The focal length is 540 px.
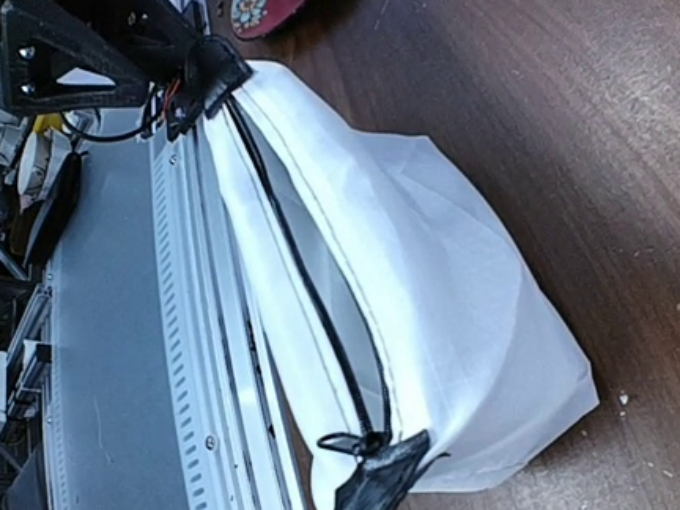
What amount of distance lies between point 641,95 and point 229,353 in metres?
0.30

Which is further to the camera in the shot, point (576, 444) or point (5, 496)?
point (5, 496)

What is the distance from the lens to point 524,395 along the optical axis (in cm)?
13.0

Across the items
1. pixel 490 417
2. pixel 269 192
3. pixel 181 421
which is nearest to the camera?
pixel 490 417

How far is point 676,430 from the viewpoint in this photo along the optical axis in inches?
6.17

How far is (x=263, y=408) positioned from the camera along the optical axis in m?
0.33

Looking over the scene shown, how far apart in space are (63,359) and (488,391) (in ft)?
2.29

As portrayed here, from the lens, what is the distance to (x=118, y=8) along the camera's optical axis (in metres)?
0.25

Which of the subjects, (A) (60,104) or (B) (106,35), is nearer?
(A) (60,104)

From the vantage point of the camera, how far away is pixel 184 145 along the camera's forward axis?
0.49 meters

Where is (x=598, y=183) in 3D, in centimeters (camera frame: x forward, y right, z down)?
(20.1, 10.6, -3.1)

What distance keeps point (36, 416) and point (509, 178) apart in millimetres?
892

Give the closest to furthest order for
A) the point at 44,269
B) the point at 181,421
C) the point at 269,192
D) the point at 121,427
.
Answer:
the point at 269,192, the point at 181,421, the point at 121,427, the point at 44,269

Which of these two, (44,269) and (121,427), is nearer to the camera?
(121,427)

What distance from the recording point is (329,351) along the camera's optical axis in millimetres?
141

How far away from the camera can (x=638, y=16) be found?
198 mm

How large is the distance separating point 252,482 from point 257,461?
0.048ft

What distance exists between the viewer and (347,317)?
141 millimetres

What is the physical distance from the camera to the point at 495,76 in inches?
9.86

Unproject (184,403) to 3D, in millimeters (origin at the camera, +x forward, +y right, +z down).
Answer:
(392, -121, 114)

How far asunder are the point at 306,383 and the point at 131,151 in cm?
55.2

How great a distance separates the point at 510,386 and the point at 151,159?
1.672 feet

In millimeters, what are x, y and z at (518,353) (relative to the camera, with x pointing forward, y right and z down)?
(127, 45, 24)
